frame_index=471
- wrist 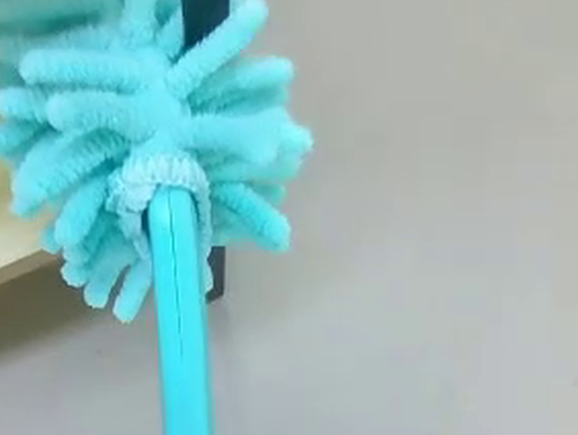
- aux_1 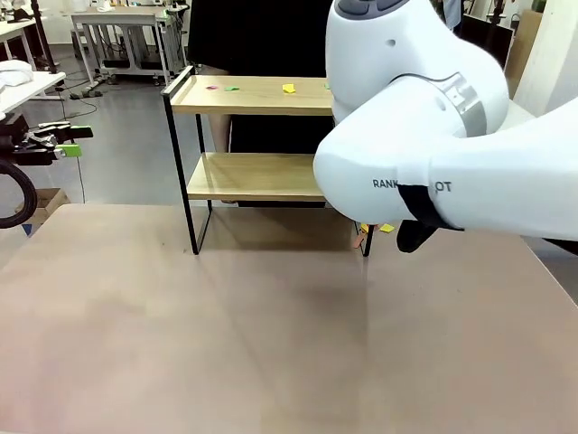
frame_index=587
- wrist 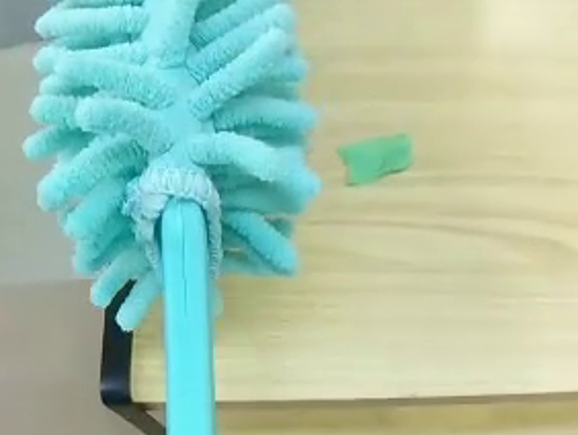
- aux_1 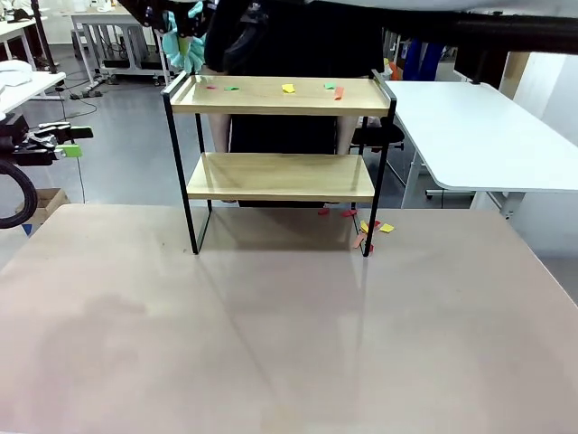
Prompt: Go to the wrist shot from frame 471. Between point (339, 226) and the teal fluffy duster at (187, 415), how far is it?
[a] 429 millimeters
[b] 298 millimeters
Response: [b] 298 millimeters

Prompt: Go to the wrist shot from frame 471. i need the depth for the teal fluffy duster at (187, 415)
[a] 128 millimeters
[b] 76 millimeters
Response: [a] 128 millimeters

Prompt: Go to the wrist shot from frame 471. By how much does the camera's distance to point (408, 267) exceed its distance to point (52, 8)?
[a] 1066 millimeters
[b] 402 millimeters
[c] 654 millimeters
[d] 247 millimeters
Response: [d] 247 millimeters

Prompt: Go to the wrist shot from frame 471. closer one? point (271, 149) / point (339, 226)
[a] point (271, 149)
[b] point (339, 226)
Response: [a] point (271, 149)

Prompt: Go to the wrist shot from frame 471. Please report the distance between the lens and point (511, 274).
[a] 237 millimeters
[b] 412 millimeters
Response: [b] 412 millimeters

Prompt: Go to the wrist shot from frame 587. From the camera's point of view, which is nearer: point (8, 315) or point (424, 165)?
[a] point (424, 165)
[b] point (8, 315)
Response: [a] point (424, 165)

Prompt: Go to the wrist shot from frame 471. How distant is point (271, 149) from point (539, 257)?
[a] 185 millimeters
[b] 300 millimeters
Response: [b] 300 millimeters

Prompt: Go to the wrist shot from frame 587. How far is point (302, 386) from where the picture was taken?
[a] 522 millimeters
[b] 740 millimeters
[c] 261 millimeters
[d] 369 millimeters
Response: [c] 261 millimeters

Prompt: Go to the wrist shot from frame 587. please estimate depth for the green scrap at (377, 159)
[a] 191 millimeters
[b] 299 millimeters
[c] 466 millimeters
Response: [b] 299 millimeters

